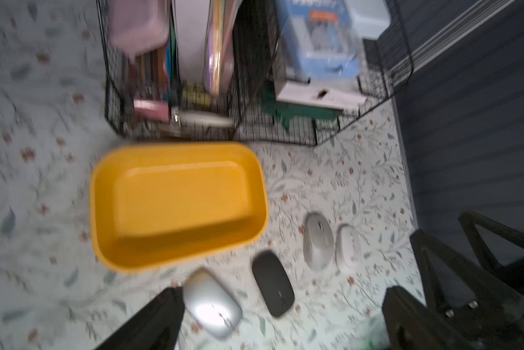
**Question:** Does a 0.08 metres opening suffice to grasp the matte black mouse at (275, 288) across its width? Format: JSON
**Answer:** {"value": true}

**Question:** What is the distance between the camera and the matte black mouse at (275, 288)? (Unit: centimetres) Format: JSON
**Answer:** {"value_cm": 40.5}

